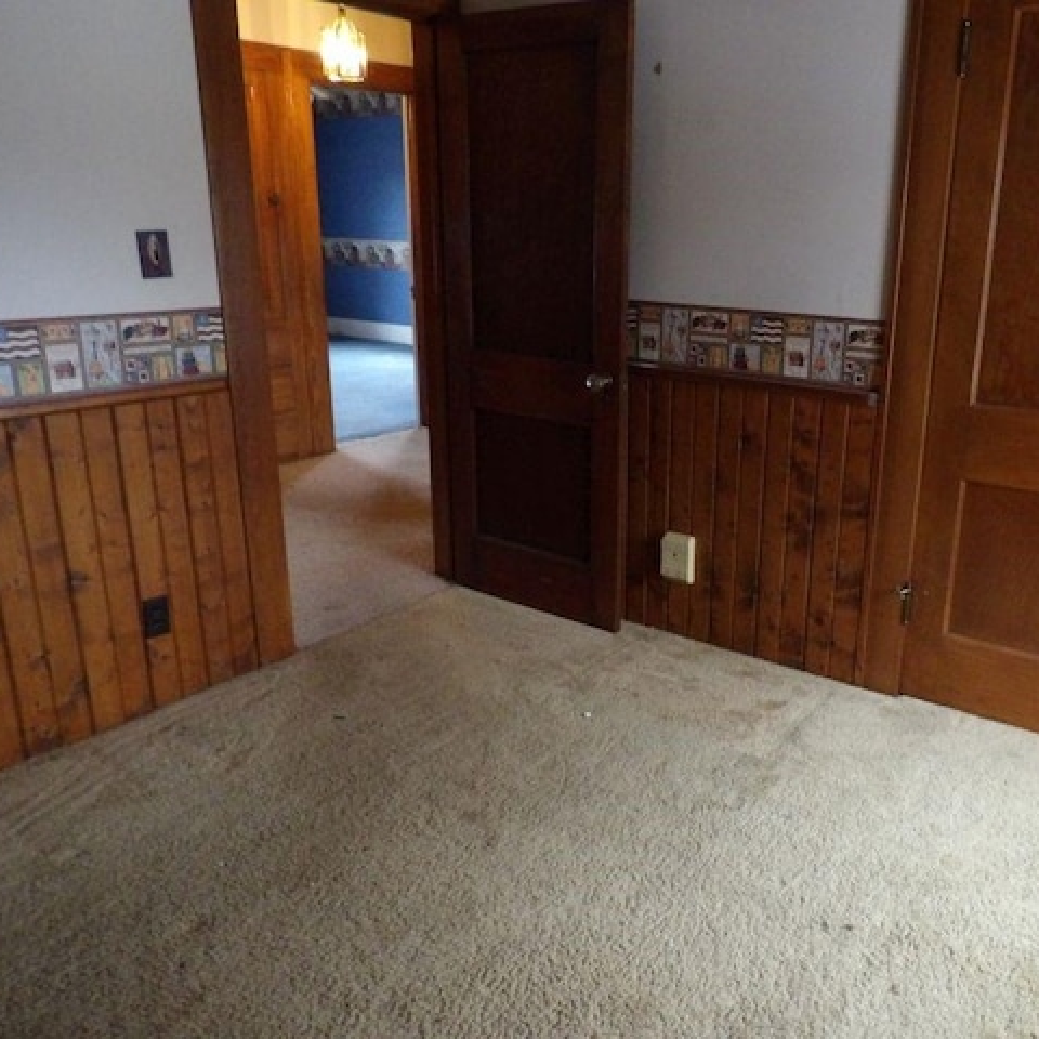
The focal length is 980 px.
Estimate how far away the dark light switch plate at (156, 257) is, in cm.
241.7
